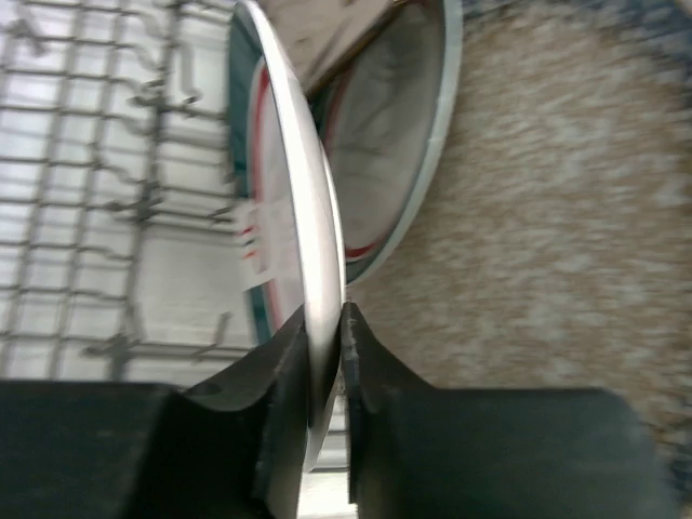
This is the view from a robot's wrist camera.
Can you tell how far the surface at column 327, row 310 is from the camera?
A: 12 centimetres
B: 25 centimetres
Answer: A
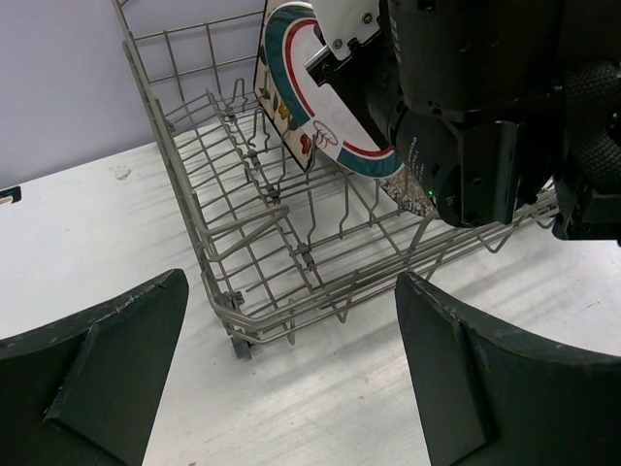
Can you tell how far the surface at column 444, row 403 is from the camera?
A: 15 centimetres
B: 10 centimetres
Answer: B
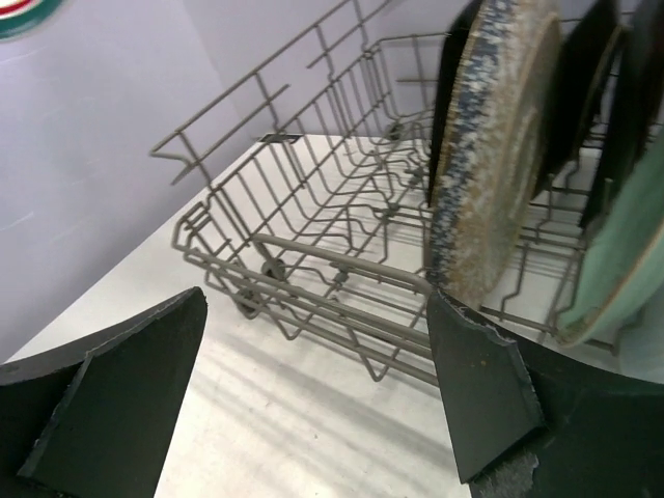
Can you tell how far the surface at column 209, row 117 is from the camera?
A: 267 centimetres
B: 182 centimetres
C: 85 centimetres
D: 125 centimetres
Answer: C
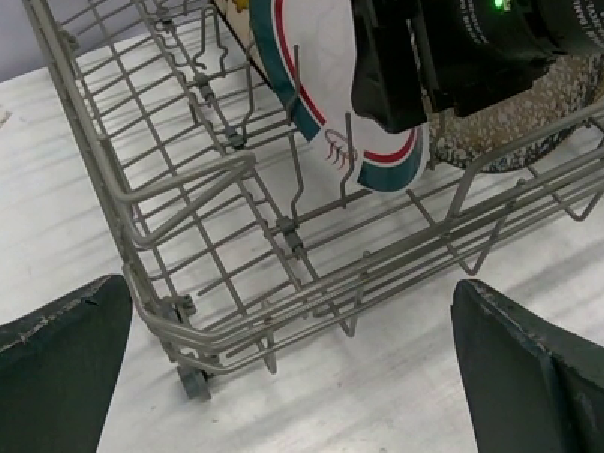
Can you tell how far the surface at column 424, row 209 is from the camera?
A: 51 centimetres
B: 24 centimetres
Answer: A
